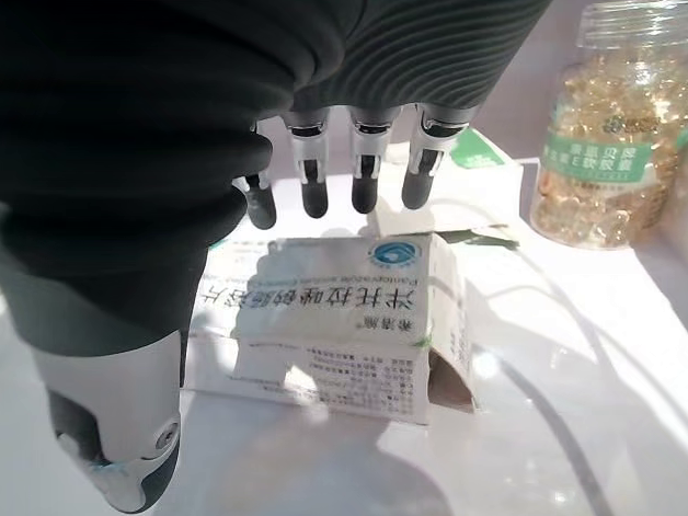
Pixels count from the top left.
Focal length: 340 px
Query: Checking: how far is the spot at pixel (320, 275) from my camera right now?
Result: 5.0 in
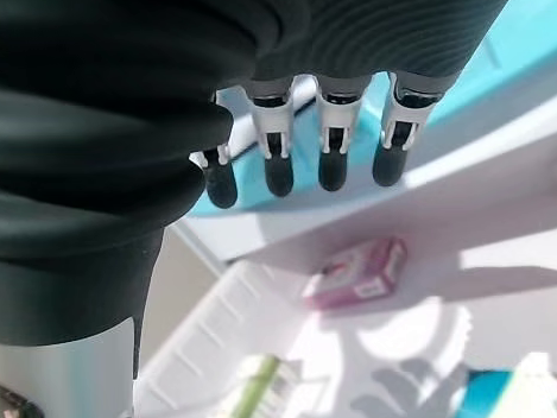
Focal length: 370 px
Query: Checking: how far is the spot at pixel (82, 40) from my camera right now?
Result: 1.5 in
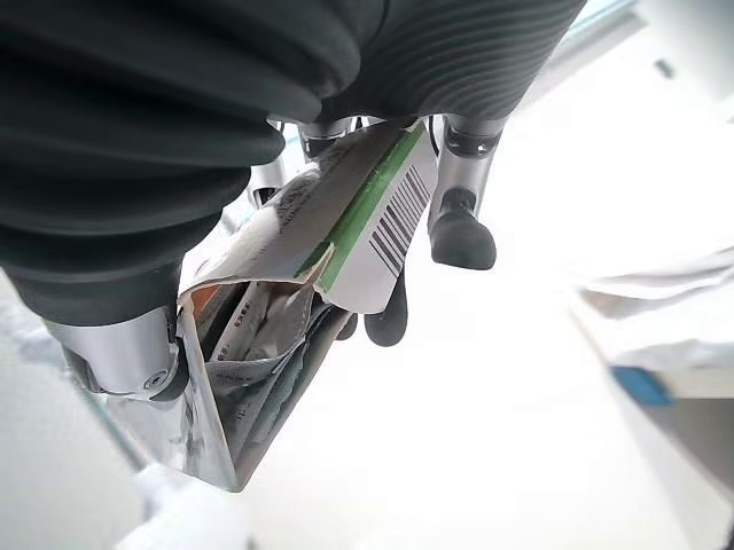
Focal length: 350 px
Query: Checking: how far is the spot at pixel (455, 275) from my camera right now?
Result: 31.8 in
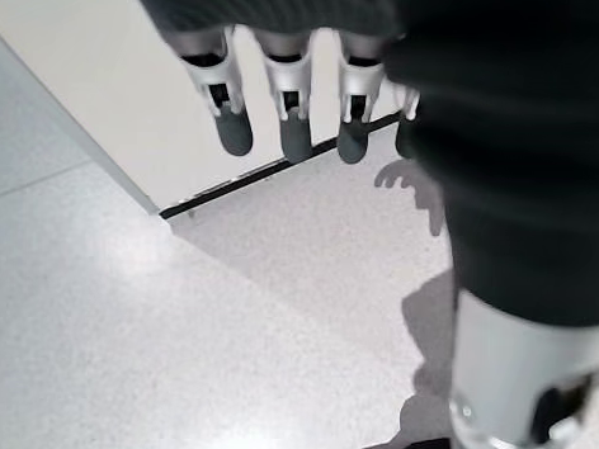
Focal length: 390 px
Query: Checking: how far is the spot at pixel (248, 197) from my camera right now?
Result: 24.4 in
